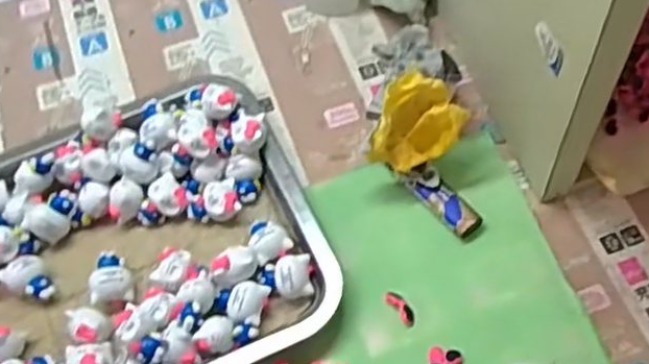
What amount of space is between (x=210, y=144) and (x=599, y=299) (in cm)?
26.5

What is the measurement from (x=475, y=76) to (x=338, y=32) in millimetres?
113

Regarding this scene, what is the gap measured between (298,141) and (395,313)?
149 millimetres

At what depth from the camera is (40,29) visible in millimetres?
595

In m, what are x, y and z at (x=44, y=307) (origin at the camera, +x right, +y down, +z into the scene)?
(-0.176, 0.080, 0.464)

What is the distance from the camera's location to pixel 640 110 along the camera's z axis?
470 millimetres

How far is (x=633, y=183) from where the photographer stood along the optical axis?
45.2 cm

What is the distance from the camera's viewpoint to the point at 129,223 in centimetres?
48.3

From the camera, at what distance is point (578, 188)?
1.517 ft

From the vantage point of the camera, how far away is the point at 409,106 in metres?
0.443

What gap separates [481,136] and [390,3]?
12.1 cm

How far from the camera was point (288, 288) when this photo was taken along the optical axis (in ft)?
1.414

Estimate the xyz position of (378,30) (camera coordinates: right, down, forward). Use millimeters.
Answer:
(43, -116, 554)

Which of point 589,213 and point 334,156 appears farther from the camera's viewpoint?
point 334,156

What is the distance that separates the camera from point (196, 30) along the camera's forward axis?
57.7cm

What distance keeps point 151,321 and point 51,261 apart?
103 millimetres

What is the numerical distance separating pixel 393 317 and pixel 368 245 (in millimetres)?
52

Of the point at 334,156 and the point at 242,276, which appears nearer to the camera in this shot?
the point at 242,276

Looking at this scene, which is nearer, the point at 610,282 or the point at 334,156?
the point at 610,282

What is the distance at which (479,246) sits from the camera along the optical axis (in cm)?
45.1

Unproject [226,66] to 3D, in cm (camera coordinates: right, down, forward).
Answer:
(-7.3, -8.8, 55.8)
